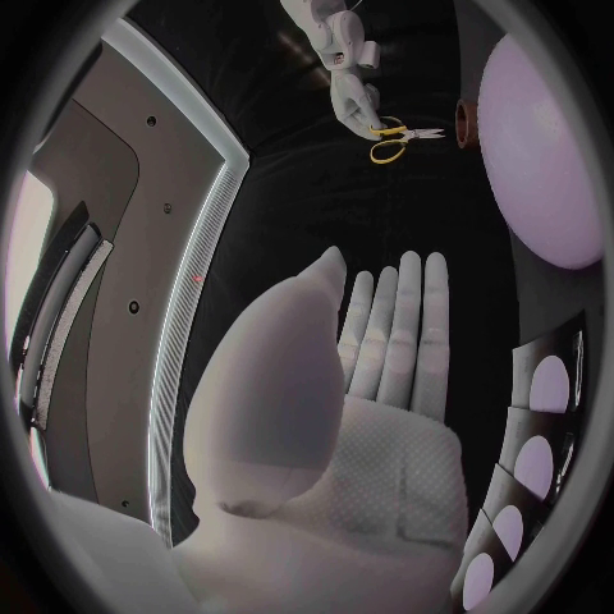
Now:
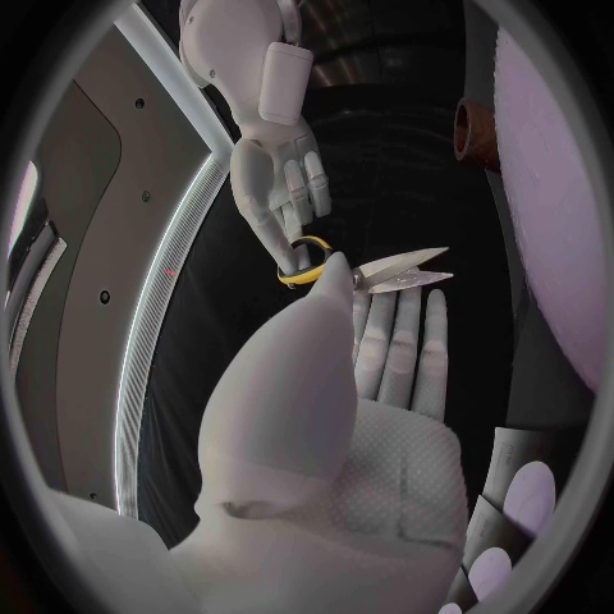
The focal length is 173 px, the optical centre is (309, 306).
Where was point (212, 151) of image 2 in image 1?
[226, 159]
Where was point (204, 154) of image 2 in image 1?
[218, 163]
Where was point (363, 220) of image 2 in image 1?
[381, 207]
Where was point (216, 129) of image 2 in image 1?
[227, 139]
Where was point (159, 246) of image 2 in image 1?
[183, 254]
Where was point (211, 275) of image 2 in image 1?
[239, 274]
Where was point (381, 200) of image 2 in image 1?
[395, 186]
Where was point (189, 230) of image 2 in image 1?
[211, 236]
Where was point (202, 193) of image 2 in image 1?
[220, 200]
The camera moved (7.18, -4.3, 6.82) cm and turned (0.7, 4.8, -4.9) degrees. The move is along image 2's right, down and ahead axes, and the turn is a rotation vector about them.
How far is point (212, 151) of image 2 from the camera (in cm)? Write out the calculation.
Same point in image 1: (226, 159)
Lens distortion: too large to triangulate
Depth by eye ≈ 112.0 cm
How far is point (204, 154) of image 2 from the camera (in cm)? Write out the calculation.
Same point in image 1: (218, 163)
Lens distortion: too large to triangulate
Depth by eye ≈ 107.6 cm
